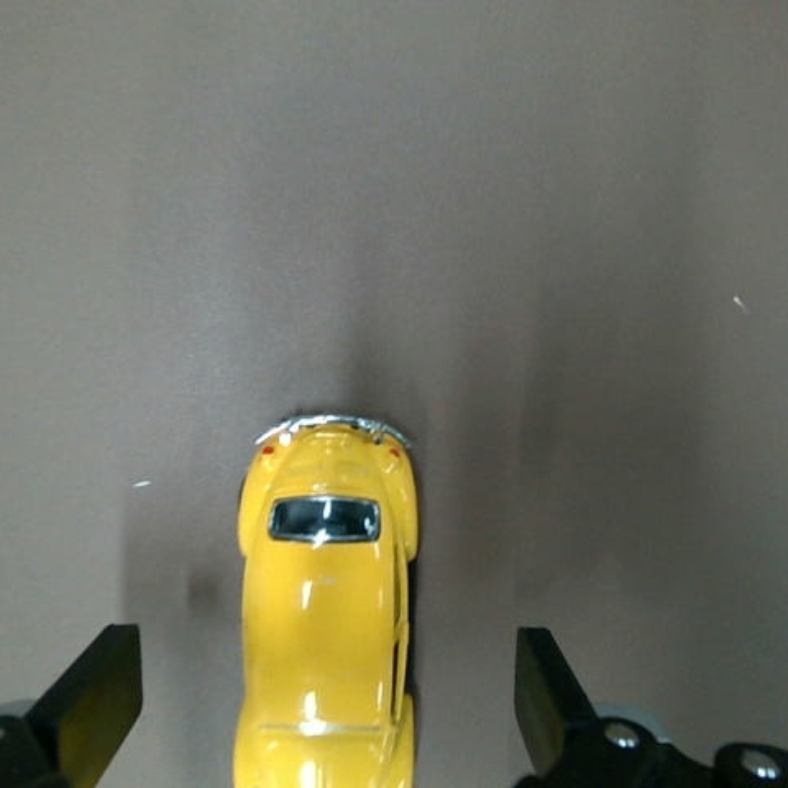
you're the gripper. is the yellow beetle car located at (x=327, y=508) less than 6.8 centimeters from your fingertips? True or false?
true

